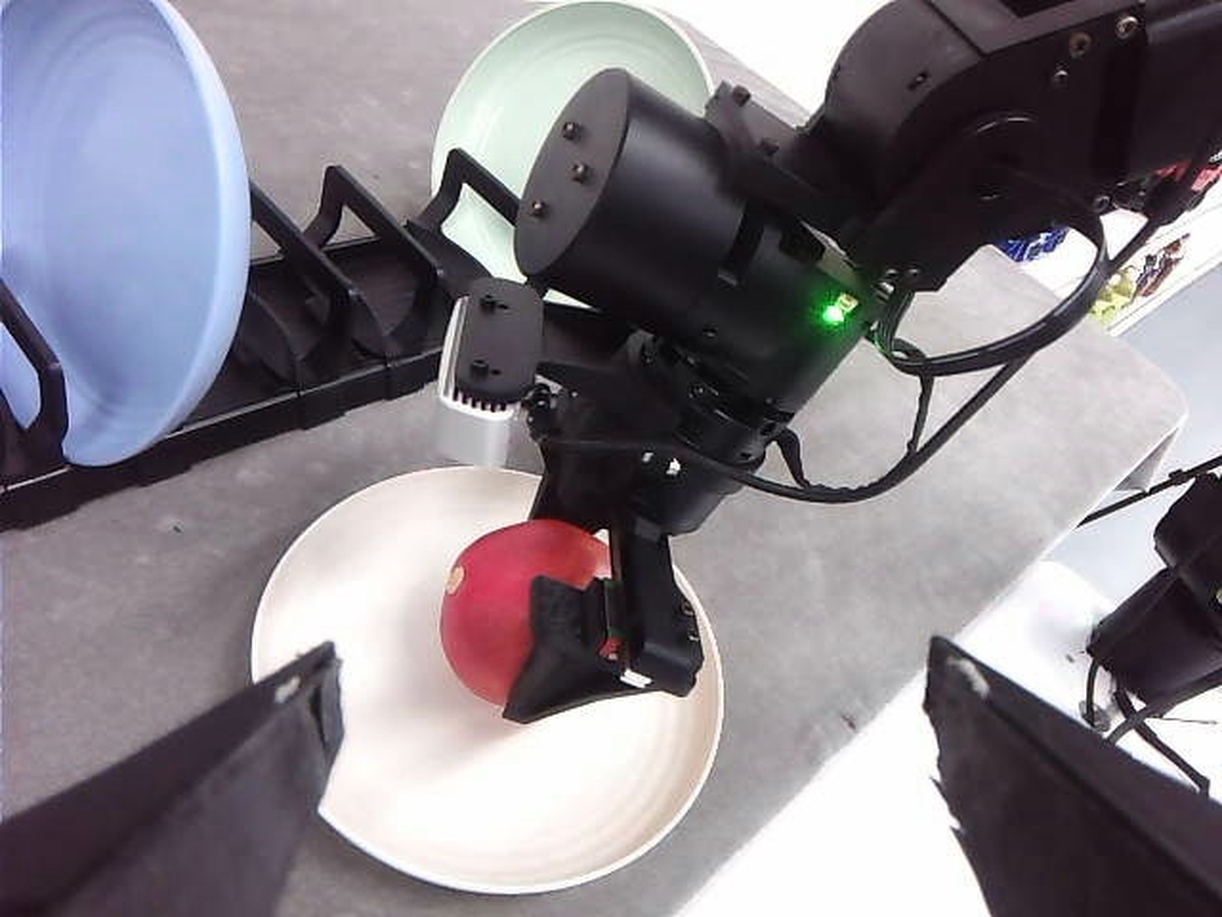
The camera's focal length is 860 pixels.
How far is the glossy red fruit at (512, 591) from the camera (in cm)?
31.8
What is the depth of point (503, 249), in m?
0.565
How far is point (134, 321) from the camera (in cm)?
38.2
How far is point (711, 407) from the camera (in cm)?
28.5
